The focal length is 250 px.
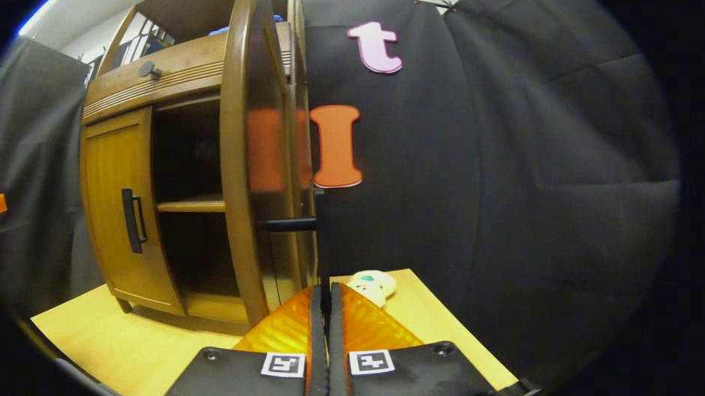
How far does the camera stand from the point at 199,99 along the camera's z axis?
1.007 ft

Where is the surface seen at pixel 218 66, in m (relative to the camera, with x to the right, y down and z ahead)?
(-0.211, -0.244, 0.288)

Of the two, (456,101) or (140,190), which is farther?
(456,101)

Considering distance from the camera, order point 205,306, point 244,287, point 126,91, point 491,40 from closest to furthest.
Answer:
point 244,287 → point 126,91 → point 205,306 → point 491,40

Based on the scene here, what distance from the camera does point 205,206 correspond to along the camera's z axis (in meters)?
0.338

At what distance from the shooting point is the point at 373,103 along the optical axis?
0.745 meters

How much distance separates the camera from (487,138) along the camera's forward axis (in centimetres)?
73.7

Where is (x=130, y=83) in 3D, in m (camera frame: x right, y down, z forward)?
(-0.425, -0.253, 0.259)

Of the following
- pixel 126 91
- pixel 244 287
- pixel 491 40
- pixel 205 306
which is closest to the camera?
pixel 244 287

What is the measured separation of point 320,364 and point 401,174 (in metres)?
0.763

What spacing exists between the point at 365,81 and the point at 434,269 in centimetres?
81.1

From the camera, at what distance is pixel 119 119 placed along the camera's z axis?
27.6 centimetres

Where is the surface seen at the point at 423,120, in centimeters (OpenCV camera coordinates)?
(25.3, -29.6, 76.7)

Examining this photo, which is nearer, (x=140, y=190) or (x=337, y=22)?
(x=140, y=190)

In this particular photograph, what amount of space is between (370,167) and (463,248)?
498 millimetres

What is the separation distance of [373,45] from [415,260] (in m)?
0.904

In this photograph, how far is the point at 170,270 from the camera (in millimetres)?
357

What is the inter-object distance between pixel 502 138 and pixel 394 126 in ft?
1.294

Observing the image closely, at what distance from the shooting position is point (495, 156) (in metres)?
0.725

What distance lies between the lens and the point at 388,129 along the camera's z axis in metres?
0.764

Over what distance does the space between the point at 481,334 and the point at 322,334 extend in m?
1.064

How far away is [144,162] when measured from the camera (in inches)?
12.25

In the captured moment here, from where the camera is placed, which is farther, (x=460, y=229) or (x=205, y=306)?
(x=460, y=229)
